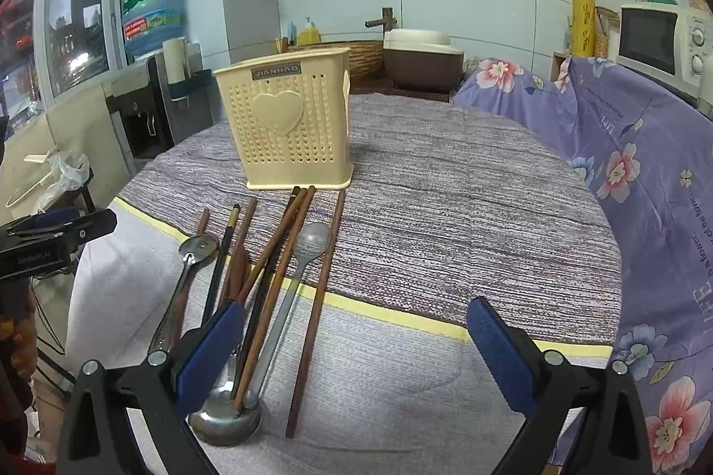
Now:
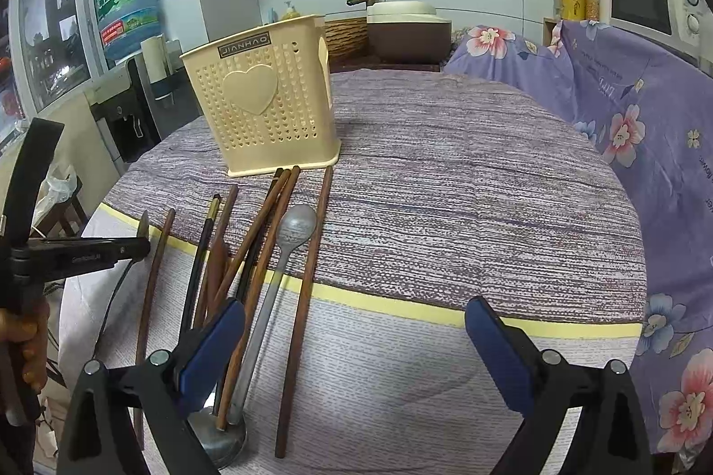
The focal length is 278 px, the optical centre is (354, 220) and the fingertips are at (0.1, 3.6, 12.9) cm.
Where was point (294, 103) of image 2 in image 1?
[316, 129]
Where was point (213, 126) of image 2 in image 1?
[238, 141]
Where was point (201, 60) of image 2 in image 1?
[234, 79]
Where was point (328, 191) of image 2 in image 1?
[341, 212]
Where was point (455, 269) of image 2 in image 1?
[447, 289]
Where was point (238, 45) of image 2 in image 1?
[270, 70]
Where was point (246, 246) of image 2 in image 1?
[266, 255]
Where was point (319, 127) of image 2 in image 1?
[336, 153]
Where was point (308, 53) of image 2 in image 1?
[334, 85]
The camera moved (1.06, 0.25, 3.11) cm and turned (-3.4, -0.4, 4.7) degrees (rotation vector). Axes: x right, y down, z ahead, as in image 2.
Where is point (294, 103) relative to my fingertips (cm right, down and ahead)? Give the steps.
In image 1: (316, 129)
Lens distortion: too large to triangulate
Depth ≈ 23.9 cm
Right of the camera ≈ -5.5 cm
Down from the camera ≈ -10.9 cm
From the fingertips = (right, down, depth) − fingertips = (-5.5, -10.9, 23.9) − (0.1, 3.6, 12.9) = (-5.6, -14.5, 11.0) cm
Would the fingertips close on that exact spot? no
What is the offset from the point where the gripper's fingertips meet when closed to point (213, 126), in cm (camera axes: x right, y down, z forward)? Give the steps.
In image 1: (238, 141)
Lens distortion: too large to triangulate
Depth ≈ 25.7 cm
Right of the camera ≈ -15.0 cm
Down from the camera ≈ -10.0 cm
From the fingertips = (right, down, depth) − fingertips = (-15.0, -10.0, 25.7) − (0.1, 3.6, 12.9) = (-15.1, -13.6, 12.8) cm
Would the fingertips close on that exact spot? no
